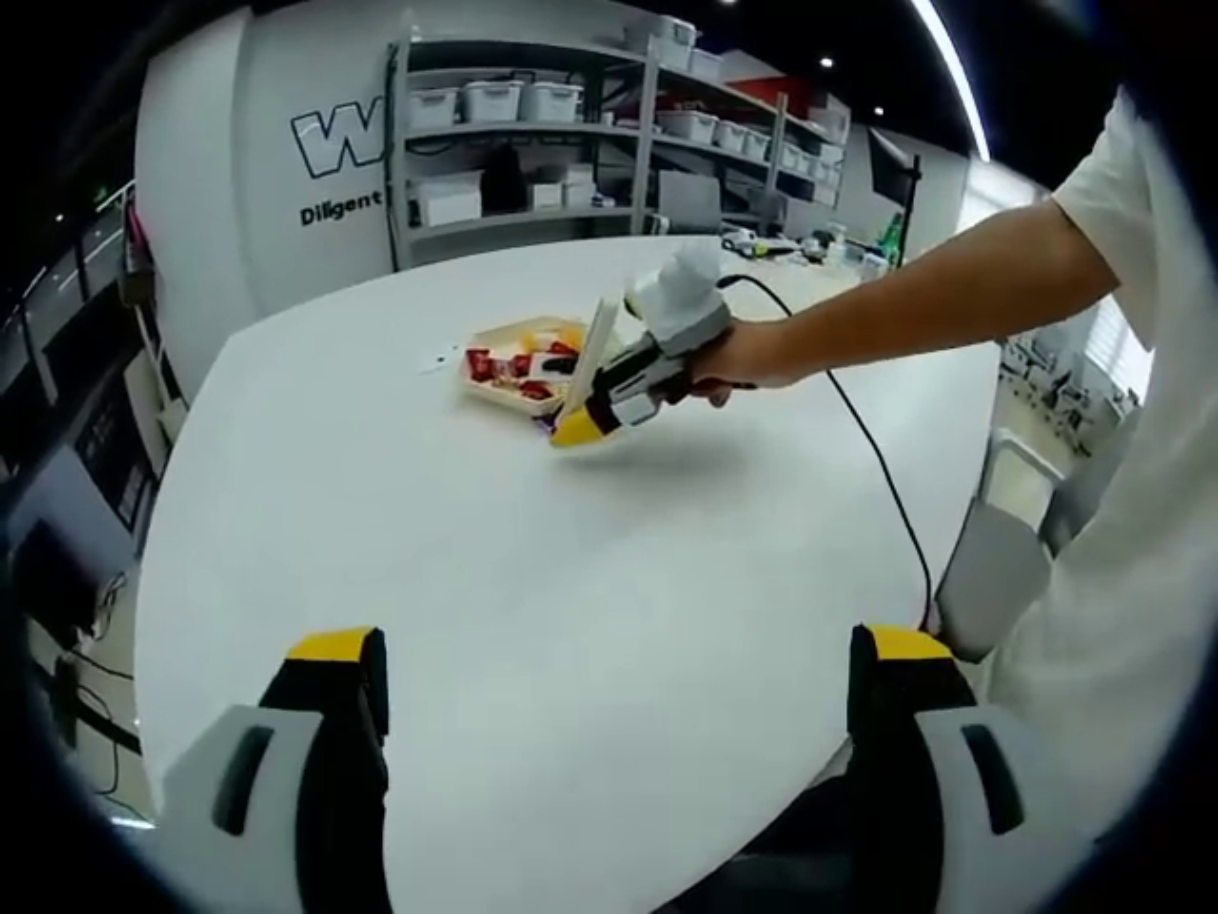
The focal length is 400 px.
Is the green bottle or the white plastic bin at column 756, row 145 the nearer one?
green bottle
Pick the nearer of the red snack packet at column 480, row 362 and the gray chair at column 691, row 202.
red snack packet
